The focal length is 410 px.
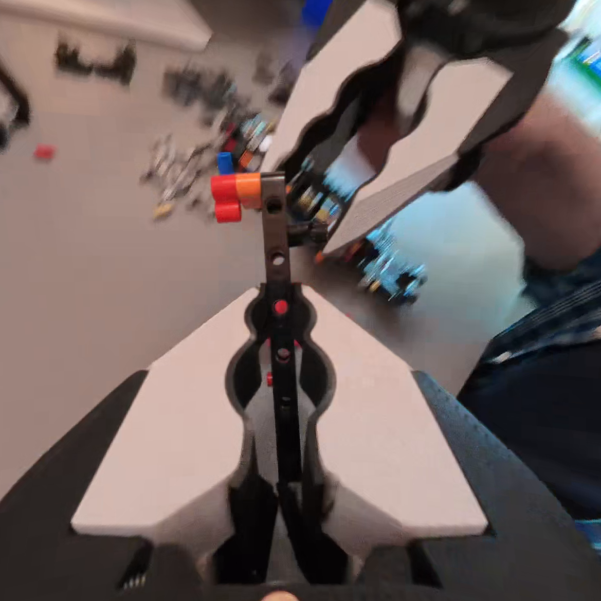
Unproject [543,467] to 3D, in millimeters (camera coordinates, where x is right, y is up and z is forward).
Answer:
(136, -95, 233)

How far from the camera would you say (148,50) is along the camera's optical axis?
400mm

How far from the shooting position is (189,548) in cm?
6.4

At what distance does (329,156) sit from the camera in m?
0.23

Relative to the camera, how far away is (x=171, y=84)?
1.230ft

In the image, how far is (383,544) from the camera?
59 millimetres

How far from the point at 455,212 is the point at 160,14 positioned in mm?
395

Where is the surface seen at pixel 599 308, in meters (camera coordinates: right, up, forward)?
(0.219, -0.008, 0.316)

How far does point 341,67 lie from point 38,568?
0.645 feet

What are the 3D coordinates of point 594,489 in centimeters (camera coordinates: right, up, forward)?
(14.5, -9.5, 20.6)

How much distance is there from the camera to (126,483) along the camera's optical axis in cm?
6.6

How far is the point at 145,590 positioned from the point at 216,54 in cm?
52.0

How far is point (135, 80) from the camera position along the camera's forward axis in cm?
36.0

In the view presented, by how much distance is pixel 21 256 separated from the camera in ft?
0.69

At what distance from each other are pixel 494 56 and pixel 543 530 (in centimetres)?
18.7

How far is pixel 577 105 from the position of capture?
82.75 inches
